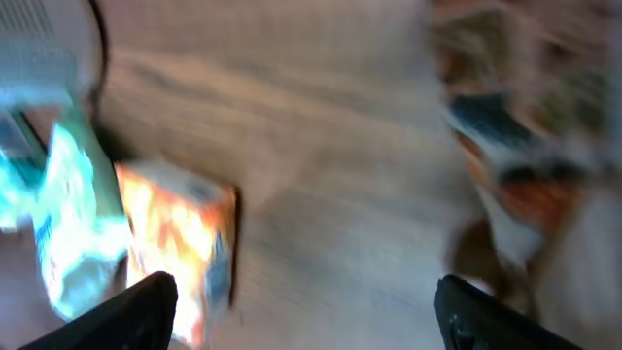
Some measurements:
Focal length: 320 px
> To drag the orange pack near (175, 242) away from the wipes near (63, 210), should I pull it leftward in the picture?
no
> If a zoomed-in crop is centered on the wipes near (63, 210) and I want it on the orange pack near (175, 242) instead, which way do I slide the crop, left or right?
right
